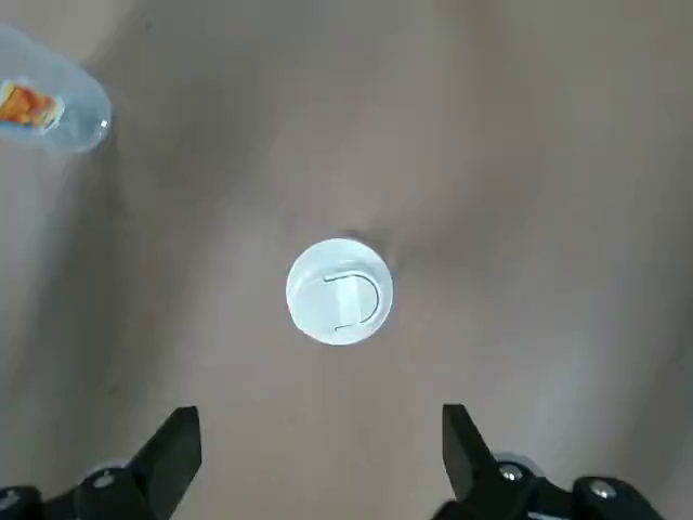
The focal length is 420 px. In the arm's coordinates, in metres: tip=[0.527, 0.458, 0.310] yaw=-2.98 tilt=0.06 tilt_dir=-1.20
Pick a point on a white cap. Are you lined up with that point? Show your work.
White cap: pixel (340, 281)
Going straight down, the gripper lands at: (344, 294)
Gap right in the image ≈ 0.004 m
Gap up in the image ≈ 0.042 m
Image right, in the arm's axes = (cos(yaw), sin(yaw)) = (cos(-2.98), sin(-2.98)) = (-0.987, -0.161)
Image up, in the arm's axes = (-sin(yaw), cos(yaw)) = (0.161, -0.987)
Move = gap right · image right + gap up · image up = 0.004 · (-0.987, -0.161) + 0.042 · (0.161, -0.987) = (0.003, -0.042) m
Target = tip + move = (0.527, 0.458) + (0.003, -0.042) = (0.530, 0.416) m
Length of the move = √(0.003² + (-0.042)²) = 0.042 m
Lined up (within 0.02 m)? 0.042 ≥ 0.02, so no
